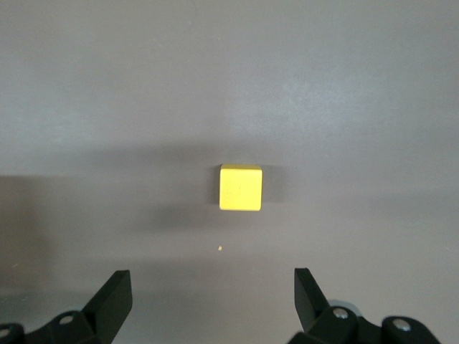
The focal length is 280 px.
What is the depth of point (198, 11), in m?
0.337
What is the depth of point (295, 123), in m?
0.353
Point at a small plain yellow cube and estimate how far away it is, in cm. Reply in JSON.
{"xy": [239, 179], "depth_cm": 32.0}
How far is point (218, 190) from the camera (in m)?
0.373
